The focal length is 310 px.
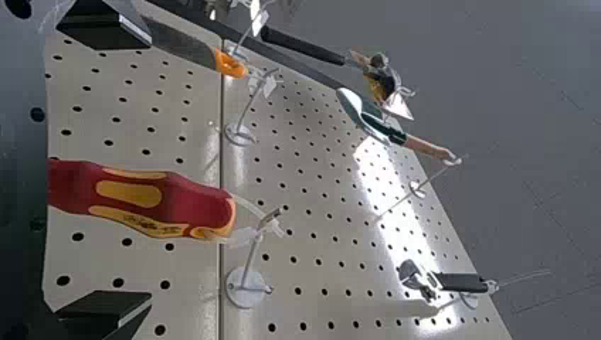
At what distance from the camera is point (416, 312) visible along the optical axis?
1.116 ft

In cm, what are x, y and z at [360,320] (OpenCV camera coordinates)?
(5.2, 14.4, 29.0)

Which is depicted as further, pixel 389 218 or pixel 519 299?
pixel 519 299

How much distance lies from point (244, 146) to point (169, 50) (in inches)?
5.27

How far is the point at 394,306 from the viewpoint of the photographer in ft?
1.074

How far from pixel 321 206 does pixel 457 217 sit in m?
0.819

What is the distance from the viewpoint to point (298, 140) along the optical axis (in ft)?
1.376

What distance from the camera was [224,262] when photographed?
0.251 meters

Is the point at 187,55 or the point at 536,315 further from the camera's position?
the point at 536,315

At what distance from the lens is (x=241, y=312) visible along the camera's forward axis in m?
0.233

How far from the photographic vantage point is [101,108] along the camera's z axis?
0.275m

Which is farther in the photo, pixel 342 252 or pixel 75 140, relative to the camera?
pixel 342 252

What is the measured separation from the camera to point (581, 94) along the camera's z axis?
795mm

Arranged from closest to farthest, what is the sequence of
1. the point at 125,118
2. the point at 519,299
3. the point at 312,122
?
the point at 125,118 → the point at 312,122 → the point at 519,299

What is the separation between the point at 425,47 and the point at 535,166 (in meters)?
0.541

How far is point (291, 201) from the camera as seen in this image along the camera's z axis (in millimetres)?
338

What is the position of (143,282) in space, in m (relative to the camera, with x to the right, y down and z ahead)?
(-0.110, 0.078, 0.209)

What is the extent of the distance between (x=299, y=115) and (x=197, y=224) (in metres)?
0.332

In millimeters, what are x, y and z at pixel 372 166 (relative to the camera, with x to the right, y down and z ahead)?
(106, -3, 490)

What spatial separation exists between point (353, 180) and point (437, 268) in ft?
0.538

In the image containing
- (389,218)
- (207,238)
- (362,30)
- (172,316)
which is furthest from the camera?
(362,30)

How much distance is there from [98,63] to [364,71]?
1.204 feet

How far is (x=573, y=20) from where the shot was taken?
2.697 feet
